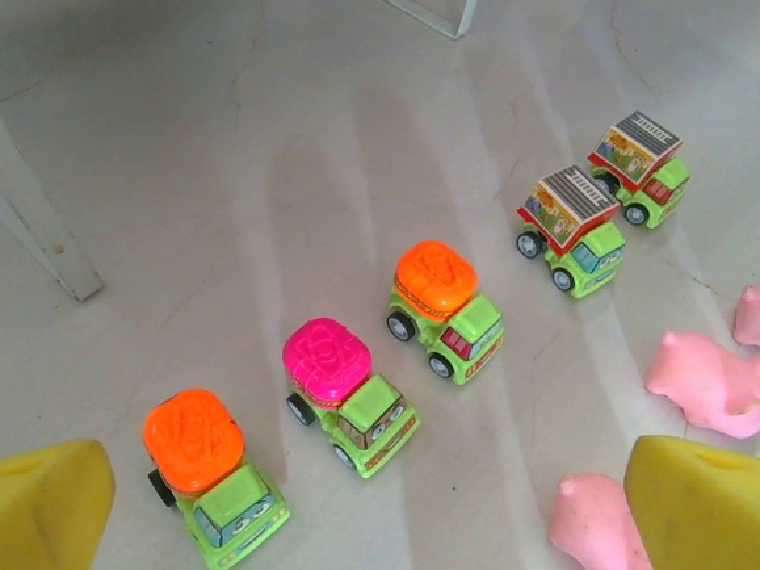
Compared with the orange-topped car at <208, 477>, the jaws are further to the right in the image.
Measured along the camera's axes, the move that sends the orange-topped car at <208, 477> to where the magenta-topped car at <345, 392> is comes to 3.9 centimeters right, 2.0 centimeters up and 2.1 centimeters forward.
